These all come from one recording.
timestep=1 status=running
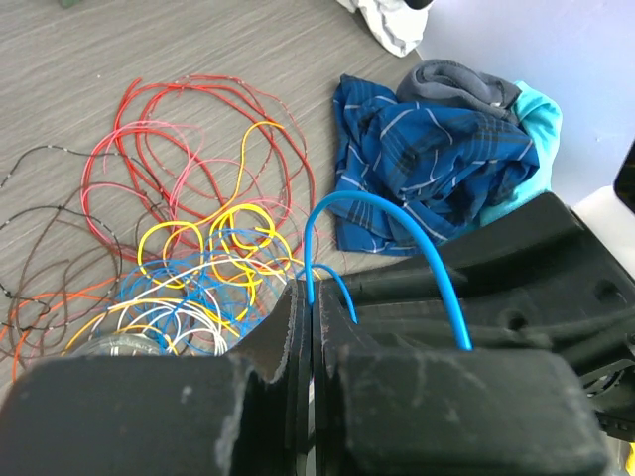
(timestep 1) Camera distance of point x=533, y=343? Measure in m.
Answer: 0.144 m
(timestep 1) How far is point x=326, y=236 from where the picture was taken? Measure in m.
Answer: 0.501 m
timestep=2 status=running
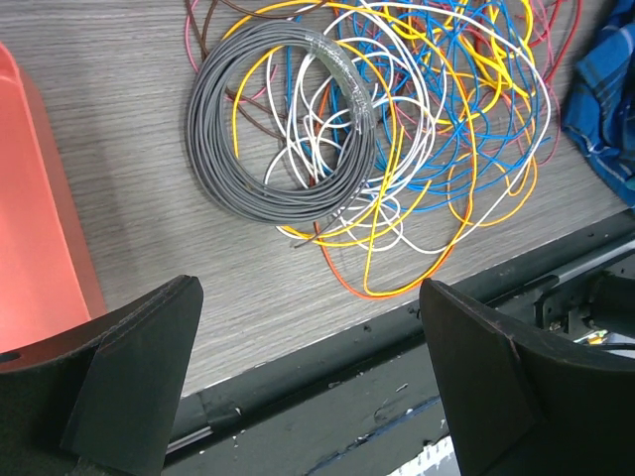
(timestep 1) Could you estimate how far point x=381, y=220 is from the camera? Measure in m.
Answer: 0.520 m
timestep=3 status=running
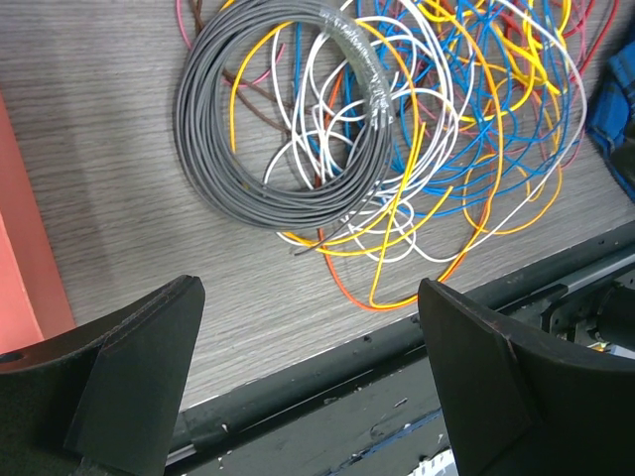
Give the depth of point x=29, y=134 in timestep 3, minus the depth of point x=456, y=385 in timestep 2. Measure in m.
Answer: 0.053 m
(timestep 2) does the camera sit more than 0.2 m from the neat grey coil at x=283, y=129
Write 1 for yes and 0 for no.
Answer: 1
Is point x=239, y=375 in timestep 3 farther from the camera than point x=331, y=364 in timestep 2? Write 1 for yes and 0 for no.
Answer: 0
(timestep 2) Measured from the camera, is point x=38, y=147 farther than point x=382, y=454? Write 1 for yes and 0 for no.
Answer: 0
